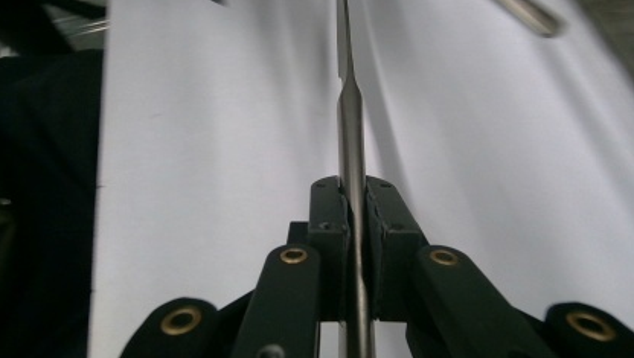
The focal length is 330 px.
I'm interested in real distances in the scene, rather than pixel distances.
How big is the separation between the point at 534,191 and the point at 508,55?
0.074 meters

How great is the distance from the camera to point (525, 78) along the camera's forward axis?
0.164m

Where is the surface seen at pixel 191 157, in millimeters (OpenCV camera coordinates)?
(-62, -11, 164)

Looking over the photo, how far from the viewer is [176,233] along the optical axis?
0.150 meters

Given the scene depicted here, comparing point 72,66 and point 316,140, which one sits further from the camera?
point 72,66

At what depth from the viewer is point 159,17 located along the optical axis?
20.3cm

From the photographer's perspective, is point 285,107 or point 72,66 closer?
point 285,107

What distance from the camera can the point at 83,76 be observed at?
0.271 metres

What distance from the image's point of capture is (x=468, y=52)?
0.173 m

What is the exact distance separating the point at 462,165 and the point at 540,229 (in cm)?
4.0

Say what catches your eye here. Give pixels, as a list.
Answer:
- handle (351, 156)

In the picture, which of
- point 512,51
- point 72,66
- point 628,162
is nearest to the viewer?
point 628,162

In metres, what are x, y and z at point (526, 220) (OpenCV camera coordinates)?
(0.088, 0.017, 0.139)

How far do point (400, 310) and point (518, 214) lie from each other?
0.308 ft

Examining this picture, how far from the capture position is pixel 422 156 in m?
0.154

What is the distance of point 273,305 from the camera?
2.26 inches

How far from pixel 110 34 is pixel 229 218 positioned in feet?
0.481

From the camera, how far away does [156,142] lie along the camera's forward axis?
16.9cm
